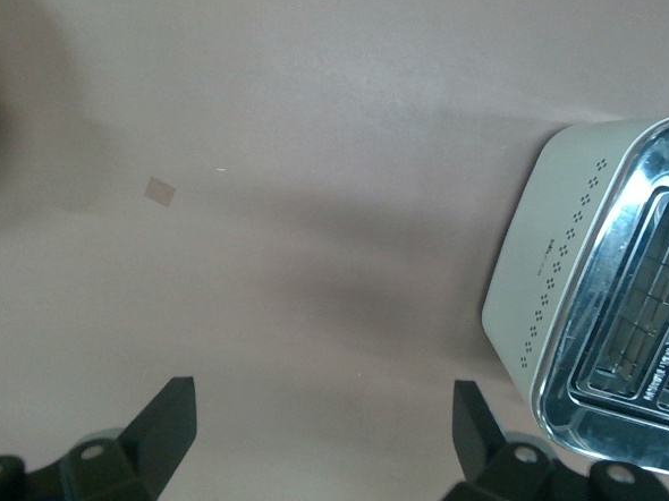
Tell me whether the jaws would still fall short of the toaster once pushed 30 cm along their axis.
Nope
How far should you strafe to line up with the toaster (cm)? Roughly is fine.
17 right
